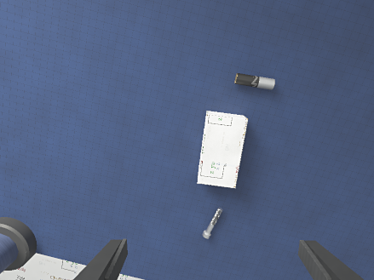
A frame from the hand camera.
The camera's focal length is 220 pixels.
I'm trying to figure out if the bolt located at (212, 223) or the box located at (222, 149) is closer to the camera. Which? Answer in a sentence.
Of the bolt located at (212, 223) and the box located at (222, 149), nearest the camera position is the box.
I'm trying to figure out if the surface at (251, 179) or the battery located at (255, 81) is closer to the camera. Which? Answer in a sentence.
Of the surface at (251, 179) and the battery located at (255, 81), nearest the camera position is the battery located at (255, 81).
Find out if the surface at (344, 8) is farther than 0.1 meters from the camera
Yep.
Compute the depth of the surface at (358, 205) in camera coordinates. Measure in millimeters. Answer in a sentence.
From where the picture was taken, the surface at (358, 205) is about 330 millimeters away.
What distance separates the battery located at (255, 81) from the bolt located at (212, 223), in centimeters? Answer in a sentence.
The Euclidean distance from the battery located at (255, 81) to the bolt located at (212, 223) measures 21.9 centimeters.
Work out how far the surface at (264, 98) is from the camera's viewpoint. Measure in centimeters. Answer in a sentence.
The range from the camera to the surface at (264, 98) is 30.4 centimeters.
